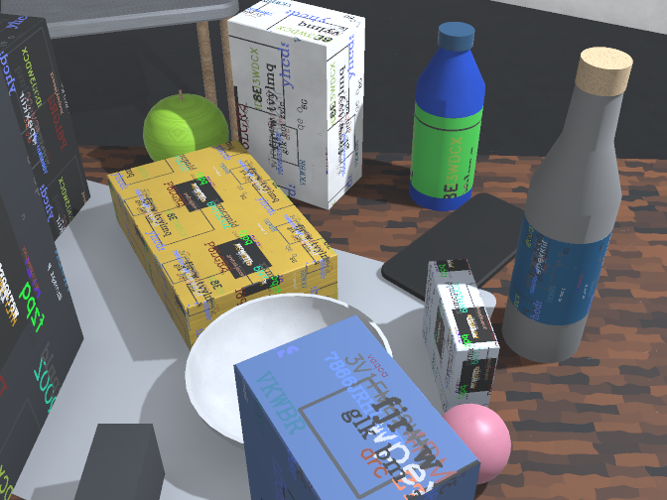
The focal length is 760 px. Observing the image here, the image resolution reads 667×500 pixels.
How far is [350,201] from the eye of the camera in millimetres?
722

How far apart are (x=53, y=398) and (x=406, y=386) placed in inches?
12.01

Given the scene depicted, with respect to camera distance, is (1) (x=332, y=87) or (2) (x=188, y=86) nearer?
(1) (x=332, y=87)

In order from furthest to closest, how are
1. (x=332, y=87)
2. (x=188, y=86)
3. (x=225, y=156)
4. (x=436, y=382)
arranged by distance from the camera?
(x=188, y=86) > (x=225, y=156) > (x=332, y=87) > (x=436, y=382)

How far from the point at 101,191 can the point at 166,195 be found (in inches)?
4.84

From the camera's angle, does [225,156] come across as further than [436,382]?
Yes

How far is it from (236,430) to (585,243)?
0.260 metres

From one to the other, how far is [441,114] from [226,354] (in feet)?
0.896

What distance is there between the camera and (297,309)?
0.565 m

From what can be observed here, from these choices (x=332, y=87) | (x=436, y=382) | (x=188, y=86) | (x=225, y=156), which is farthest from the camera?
(x=188, y=86)

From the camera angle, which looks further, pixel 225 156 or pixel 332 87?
pixel 225 156

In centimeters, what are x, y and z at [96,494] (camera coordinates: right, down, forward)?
(-13.0, 13.4, 42.4)

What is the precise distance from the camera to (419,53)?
2375 mm

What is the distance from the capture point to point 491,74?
2261 mm

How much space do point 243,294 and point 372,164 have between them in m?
0.267

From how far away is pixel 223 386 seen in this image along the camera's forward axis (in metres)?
0.533

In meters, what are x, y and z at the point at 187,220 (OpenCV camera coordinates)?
(-0.117, -0.023, 0.617)

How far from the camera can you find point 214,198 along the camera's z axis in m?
0.640

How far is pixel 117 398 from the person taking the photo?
0.541 metres

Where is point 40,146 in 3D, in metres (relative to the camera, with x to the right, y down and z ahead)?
(-0.240, -0.085, 0.634)

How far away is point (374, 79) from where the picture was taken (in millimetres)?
2235

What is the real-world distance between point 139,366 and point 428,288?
21.9 centimetres

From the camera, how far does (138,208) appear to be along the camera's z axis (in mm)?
629
